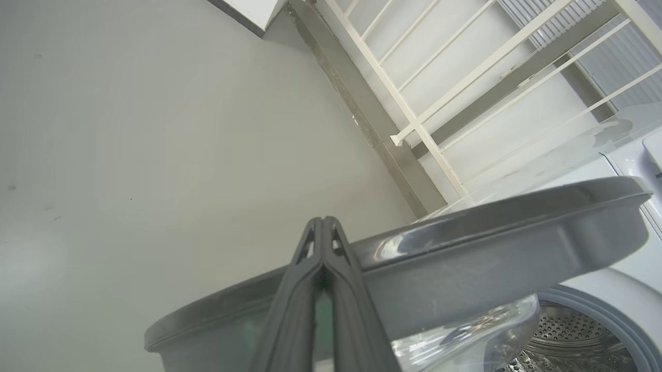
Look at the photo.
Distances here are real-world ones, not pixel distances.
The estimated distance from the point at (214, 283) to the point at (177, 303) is 4 inches.
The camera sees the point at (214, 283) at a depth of 25 inches.
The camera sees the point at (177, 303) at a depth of 22 inches.
